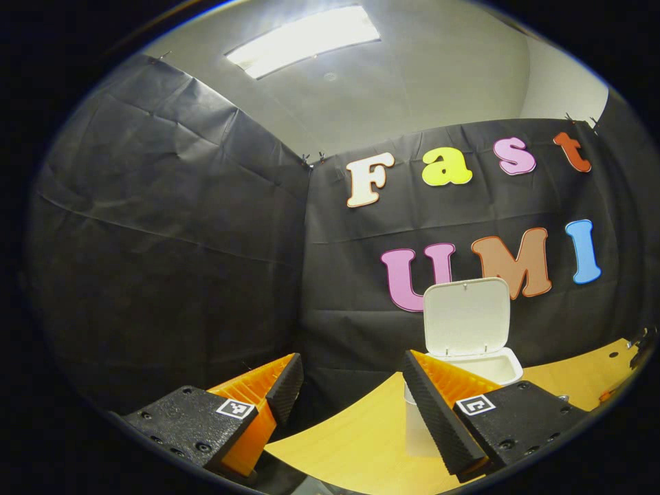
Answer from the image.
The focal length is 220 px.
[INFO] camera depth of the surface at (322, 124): 168 cm.
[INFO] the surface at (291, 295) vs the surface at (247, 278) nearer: The surface at (247, 278).
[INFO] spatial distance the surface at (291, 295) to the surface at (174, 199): 65 cm.
